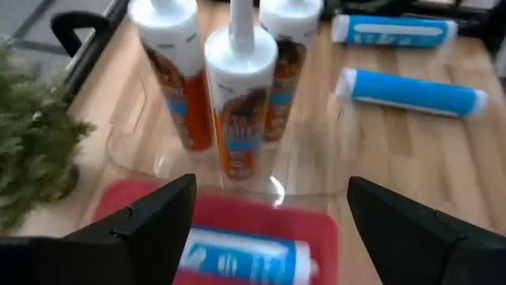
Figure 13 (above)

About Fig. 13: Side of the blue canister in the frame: right.
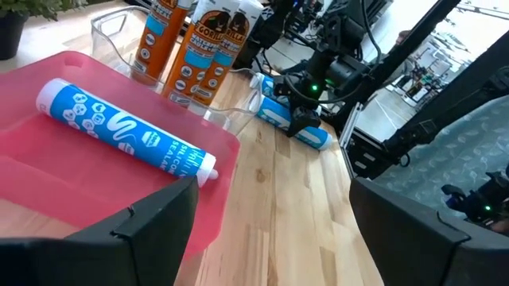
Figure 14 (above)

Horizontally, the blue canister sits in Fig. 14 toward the left.
